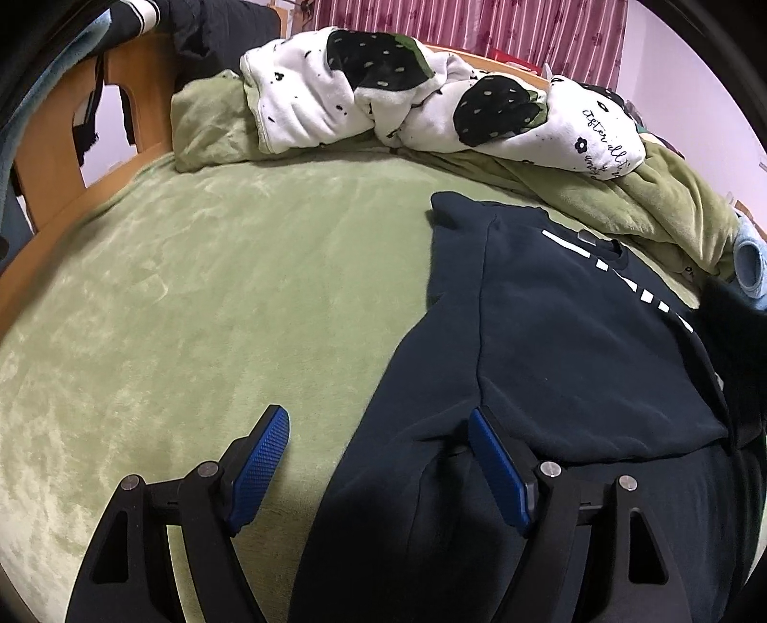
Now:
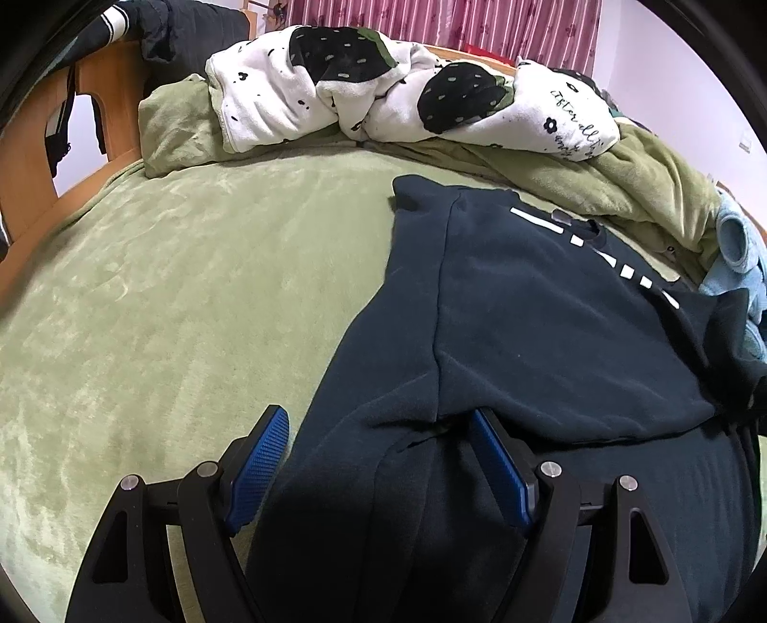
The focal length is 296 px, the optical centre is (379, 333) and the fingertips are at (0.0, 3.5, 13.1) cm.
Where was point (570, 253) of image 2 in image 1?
[595, 278]
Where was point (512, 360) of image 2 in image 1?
[540, 384]
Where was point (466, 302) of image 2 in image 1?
[502, 328]
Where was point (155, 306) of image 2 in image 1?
[200, 312]
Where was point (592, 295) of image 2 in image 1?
[613, 320]
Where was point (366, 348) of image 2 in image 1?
[416, 371]
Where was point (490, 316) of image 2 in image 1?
[523, 342]
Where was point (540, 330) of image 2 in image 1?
[567, 356]
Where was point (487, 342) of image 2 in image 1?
[519, 367]
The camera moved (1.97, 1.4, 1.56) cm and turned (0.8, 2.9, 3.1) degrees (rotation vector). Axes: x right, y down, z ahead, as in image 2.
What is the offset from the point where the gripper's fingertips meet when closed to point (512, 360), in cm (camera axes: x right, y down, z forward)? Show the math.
Same point in image 1: (540, 384)
Lens distortion: too large to triangulate
Depth ≈ 14.8 cm
Right of the camera ≈ 7.2 cm
Down from the camera ≈ 1.5 cm
Offset = (right, down, depth) - fingertips = (7.2, 1.5, 14.8) - (0.0, 3.5, 13.1) = (7.2, -2.0, 1.7) cm
If I closed now, would that point be between the fingertips? no
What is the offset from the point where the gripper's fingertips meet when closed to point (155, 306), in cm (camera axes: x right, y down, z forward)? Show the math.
Same point in image 1: (200, 312)
Lens distortion: too large to triangulate
Depth ≈ 17.0 cm
Right of the camera ≈ -16.3 cm
Down from the camera ≈ -1.9 cm
Offset = (right, down, depth) - fingertips = (-16.3, -1.9, 17.0) - (0.0, 3.5, 13.1) = (-16.3, -5.4, 3.9) cm
If I closed now, would that point be between the fingertips? no
